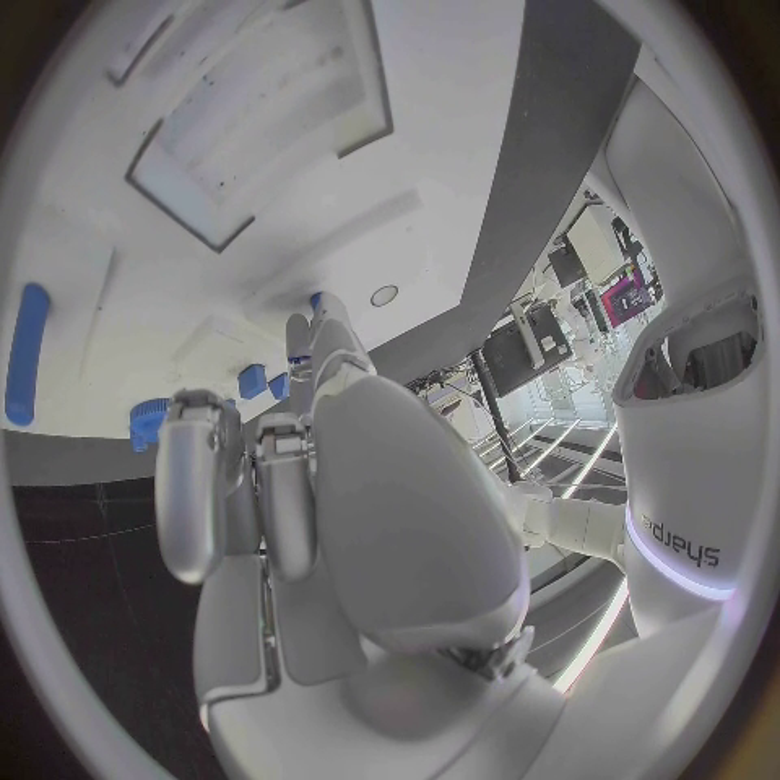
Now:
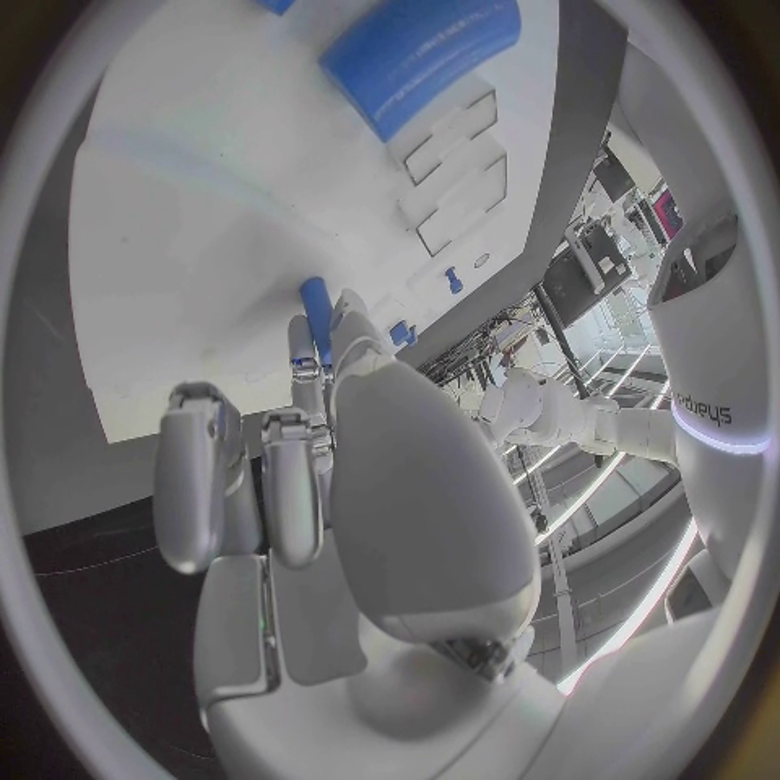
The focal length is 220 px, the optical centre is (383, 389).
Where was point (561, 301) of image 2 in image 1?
[499, 371]
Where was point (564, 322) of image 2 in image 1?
[499, 391]
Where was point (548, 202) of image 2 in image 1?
[504, 237]
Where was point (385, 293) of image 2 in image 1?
[202, 315]
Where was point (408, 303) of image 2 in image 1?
[261, 338]
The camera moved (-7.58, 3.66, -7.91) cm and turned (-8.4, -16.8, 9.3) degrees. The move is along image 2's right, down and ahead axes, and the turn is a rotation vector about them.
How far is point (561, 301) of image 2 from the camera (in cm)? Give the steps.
In image 1: (499, 371)
Lens distortion: too large to triangulate
Estimated depth ≈ 103.2 cm
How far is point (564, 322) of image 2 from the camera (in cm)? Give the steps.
In image 1: (499, 391)
Lens distortion: too large to triangulate
Estimated depth ≈ 103.4 cm
